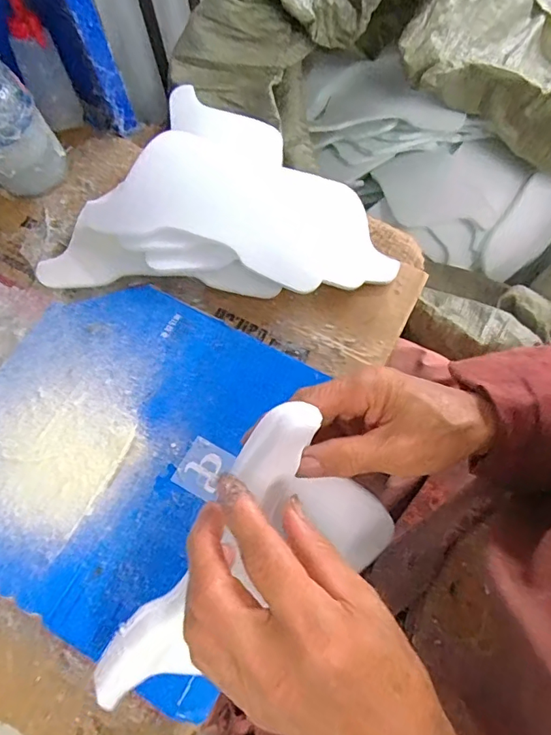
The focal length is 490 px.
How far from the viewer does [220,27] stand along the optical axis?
0.603m

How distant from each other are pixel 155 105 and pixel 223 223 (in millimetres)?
458

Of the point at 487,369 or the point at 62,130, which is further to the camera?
the point at 62,130

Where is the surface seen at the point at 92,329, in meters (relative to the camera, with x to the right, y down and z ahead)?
(-0.181, -0.038, 0.485)

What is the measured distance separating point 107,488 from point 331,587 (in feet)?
0.859

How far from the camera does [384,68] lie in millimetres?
719

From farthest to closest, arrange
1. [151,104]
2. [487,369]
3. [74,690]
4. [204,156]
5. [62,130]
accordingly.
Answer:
[151,104], [62,130], [204,156], [74,690], [487,369]

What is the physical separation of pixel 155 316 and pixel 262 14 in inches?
16.49

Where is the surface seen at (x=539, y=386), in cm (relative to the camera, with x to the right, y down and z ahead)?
(16.7, 1.2, 31.0)

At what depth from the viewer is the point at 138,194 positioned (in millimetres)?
499

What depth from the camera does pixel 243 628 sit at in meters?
0.216

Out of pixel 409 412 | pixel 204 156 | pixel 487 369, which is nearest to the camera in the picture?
pixel 409 412

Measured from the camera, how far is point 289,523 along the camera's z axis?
26.0 centimetres

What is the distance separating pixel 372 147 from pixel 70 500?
2.236 ft

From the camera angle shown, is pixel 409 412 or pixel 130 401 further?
pixel 130 401

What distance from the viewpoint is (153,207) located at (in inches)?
19.39

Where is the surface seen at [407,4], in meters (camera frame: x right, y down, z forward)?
(0.176, -0.486, 0.657)

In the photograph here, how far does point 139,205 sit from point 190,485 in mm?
282

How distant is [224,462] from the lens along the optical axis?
1.449 ft

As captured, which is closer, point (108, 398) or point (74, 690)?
point (74, 690)

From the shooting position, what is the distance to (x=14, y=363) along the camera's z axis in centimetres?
48.0

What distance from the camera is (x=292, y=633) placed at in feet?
0.692

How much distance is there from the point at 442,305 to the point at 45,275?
19.16 inches
